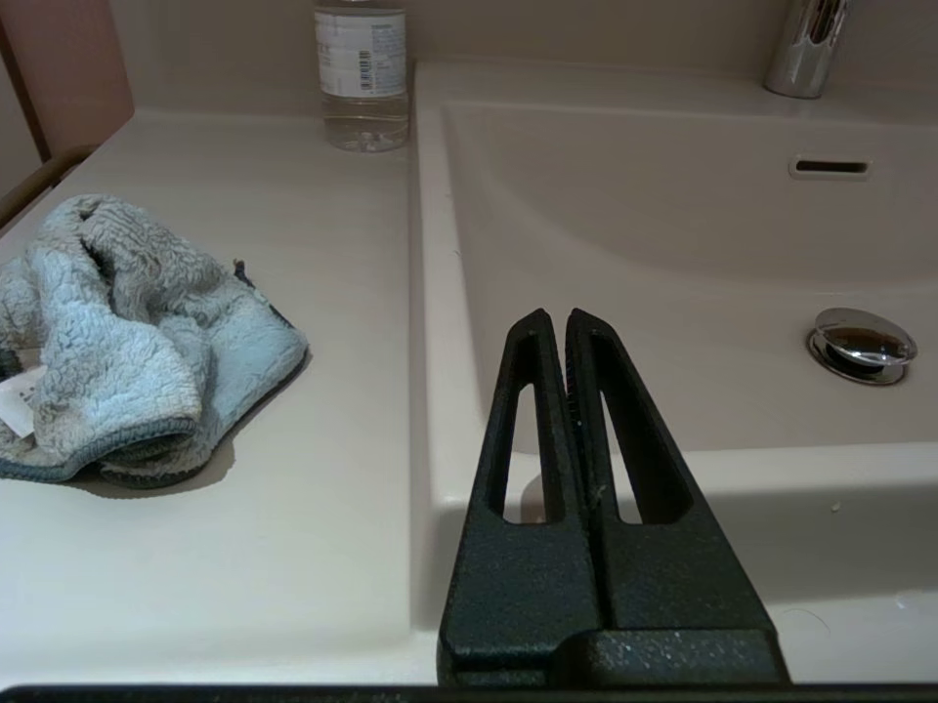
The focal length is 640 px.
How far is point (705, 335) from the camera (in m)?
0.421
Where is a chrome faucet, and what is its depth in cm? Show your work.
Pixel: (795, 42)
Endpoints: (780, 36), (832, 53)
Apparent size = sqrt((832 - 780)^2 + (53 - 36)^2) = 55 px
Physical size ≈ 4.2 cm
Distance from the camera = focal length * physical size / apparent size = 640 * 4.2 / 55 = 48.9 cm
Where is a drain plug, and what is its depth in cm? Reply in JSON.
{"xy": [860, 345], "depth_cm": 41.1}
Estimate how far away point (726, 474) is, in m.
0.176
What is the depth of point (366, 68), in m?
0.439
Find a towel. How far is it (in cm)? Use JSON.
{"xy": [165, 345], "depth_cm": 21.4}
